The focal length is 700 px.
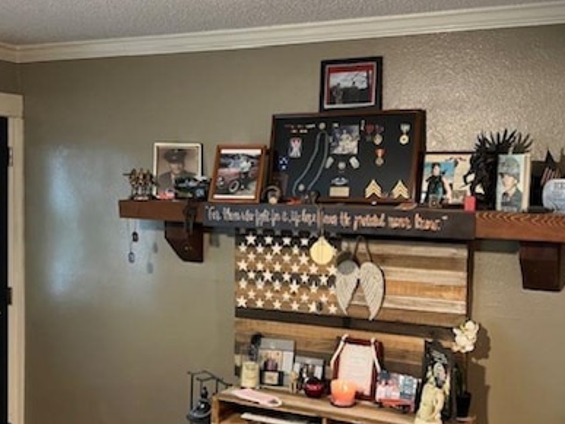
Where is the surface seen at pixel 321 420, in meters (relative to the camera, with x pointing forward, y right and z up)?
(2.85, 0.16, -0.86)

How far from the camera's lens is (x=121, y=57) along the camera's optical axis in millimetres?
3717

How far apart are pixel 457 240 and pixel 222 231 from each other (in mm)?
1187

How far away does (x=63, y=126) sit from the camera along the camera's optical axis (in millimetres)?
3913

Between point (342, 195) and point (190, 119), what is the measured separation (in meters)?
0.95

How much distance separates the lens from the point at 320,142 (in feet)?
10.4

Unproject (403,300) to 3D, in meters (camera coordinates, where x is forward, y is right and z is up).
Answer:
(2.98, 0.52, -0.38)

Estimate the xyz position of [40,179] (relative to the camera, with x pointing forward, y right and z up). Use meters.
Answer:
(4.00, -1.38, 0.19)

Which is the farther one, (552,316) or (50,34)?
(50,34)

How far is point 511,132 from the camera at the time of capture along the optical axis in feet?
9.25

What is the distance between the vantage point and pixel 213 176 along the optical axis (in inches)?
131

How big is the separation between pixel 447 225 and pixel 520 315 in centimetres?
52

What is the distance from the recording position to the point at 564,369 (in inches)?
109

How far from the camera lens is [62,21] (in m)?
3.22

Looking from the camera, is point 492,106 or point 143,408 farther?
point 143,408

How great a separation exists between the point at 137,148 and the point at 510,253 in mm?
1964

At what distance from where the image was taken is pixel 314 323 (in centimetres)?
319

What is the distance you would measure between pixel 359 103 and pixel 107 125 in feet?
4.75

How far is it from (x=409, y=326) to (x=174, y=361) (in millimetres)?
1298

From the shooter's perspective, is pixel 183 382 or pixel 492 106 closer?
pixel 492 106

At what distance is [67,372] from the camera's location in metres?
3.95
